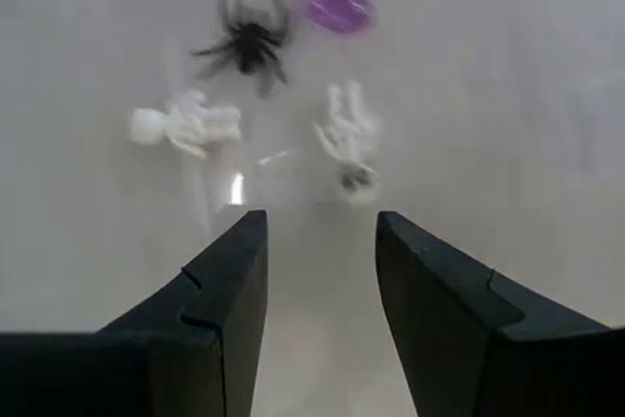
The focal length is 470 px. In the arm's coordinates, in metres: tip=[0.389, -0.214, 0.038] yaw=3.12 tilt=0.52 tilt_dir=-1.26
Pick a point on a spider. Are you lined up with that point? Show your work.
Spider: at (248, 43)
Spot straight below the gripper: (344, 236)
Offset right in the picture ≈ -0.029 m
Offset up in the picture ≈ 0.061 m
Picture right, in the arm's axes = (cos(yaw), sin(yaw)) = (cos(3.12), sin(3.12)) = (-1.000, 0.022)
Picture up, in the arm's axes = (-sin(yaw), cos(yaw)) = (-0.022, -1.000)
Move = offset right * picture right + offset up * picture up = -0.029 * (-1.000, 0.022) + 0.061 * (-0.022, -1.000) = (0.028, -0.062) m
Goal = tip + move = (0.389, -0.214) + (0.028, -0.062) = (0.417, -0.276) m
Distance to move = sqrt(0.028^2 + (-0.062)^2) = 0.068 m
Lined up (within 0.02 m)? 0.068 >= 0.02, so no
